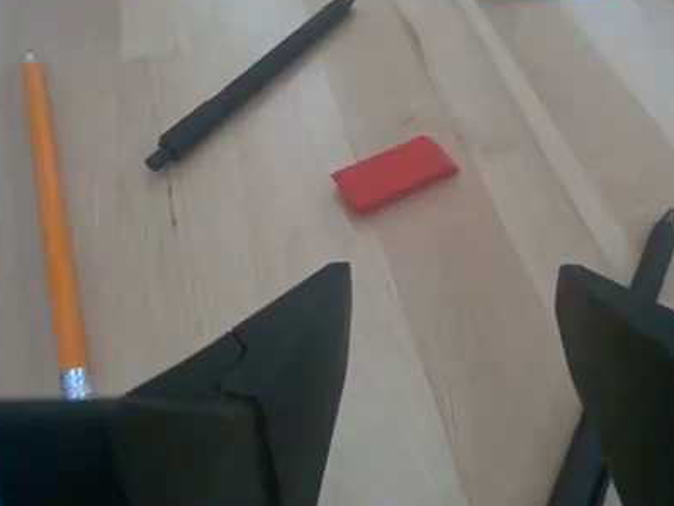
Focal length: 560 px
Q1. Work out how far the gripper fingertips are from the black pen at pixel (194, 128). Tell me briefly.
A1. 164 millimetres away.

Q2. which direction should the robot hand go, and how much, to face the orange pencil straight on
Tell me briefly.
A2. 119 millimetres to the left and 43 millimetres down, then it's aligned.

Q3. In this picture, the red eraser is left of the gripper or right? Tell me briefly.
A3. It's left for the red eraser.

Q4. How far does the TCP still need to travel forward to reach the level of the red eraser? Tell me briefly.
A4. 113 millimetres from the fingertips.

Q5. Question for the scene: gripper goes 30 millimetres ahead in its facing direction — is the orange pencil still beyond it?
A5. Yes

